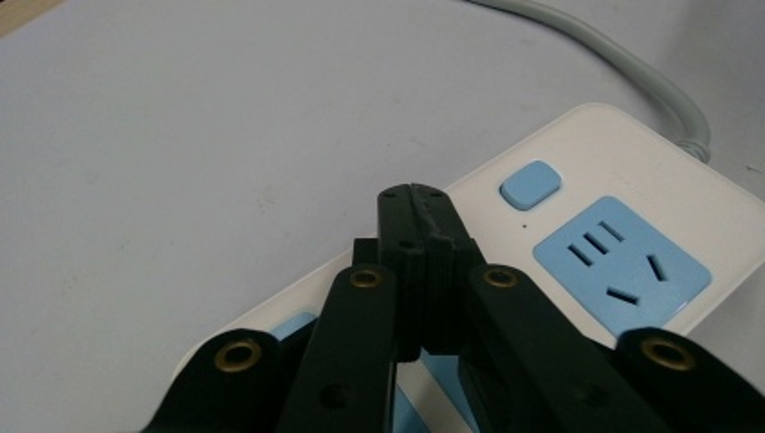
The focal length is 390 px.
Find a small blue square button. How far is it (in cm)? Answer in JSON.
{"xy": [529, 183], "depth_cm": 11.5}
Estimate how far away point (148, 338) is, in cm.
13.1
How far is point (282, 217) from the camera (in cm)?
14.9
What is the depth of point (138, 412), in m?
0.119
